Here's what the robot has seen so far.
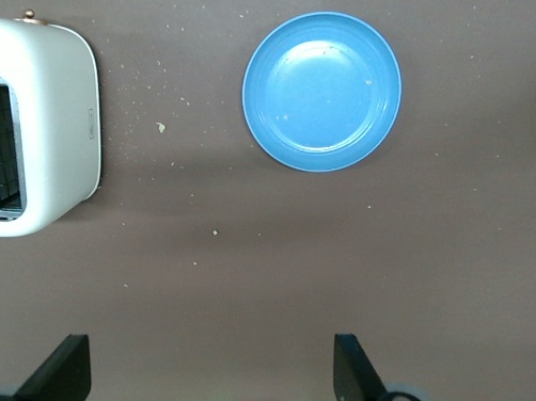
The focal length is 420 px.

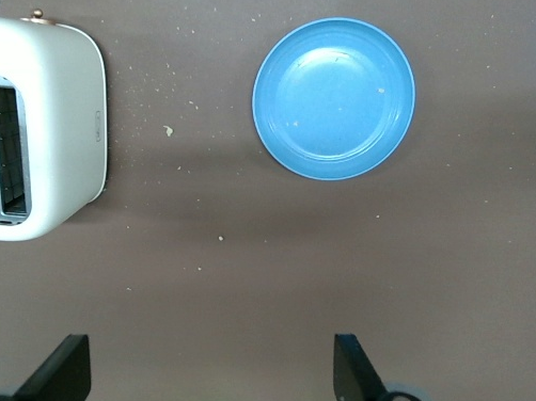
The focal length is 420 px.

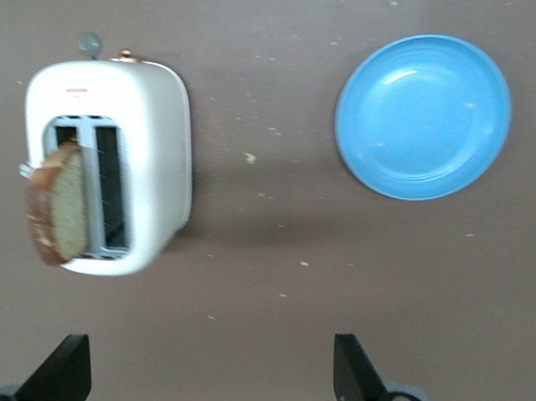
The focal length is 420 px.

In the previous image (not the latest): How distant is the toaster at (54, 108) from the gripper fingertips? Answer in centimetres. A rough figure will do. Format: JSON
{"value_cm": 32}
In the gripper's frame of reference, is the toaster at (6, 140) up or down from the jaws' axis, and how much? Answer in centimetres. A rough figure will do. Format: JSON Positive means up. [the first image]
{"up_cm": 9}
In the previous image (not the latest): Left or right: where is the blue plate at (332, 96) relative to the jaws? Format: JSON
{"value": "right"}
